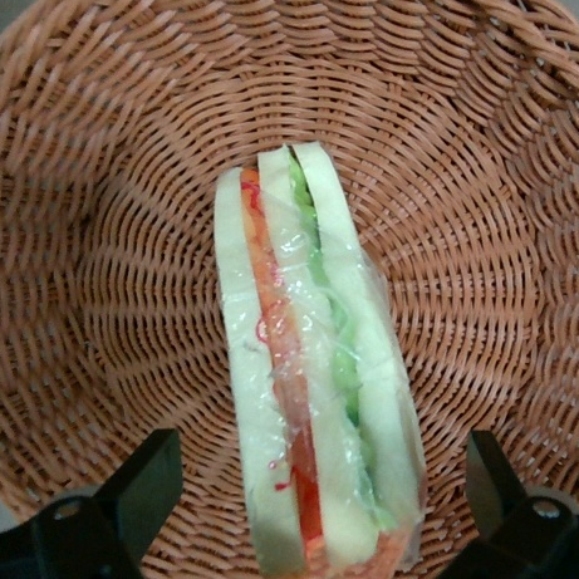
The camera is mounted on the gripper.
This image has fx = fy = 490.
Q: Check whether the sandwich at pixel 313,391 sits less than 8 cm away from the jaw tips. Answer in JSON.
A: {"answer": true}
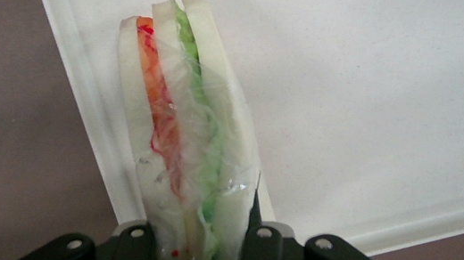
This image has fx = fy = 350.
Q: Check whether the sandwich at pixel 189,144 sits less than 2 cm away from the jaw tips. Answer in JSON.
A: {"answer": false}
